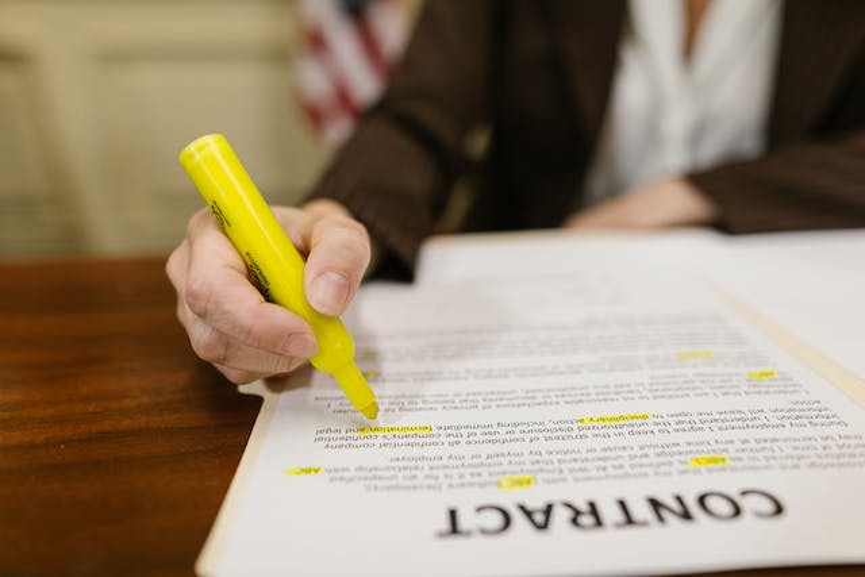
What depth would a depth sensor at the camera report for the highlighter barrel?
26.9 centimeters
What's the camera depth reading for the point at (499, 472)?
24.7 centimeters
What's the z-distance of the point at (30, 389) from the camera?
31.7 centimeters
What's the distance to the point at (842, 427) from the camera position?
26.4 centimeters
